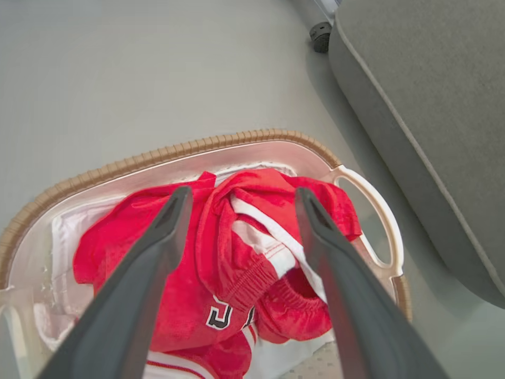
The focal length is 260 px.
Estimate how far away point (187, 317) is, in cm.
19.8
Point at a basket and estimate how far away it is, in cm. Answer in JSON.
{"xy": [19, 285], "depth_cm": 15.7}
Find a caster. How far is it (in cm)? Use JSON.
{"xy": [319, 33], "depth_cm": 54.4}
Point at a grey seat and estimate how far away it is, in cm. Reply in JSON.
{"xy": [452, 67], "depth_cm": 30.6}
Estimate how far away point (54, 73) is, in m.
0.362
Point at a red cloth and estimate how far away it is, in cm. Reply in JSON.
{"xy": [225, 274], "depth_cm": 17.9}
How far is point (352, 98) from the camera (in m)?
0.465
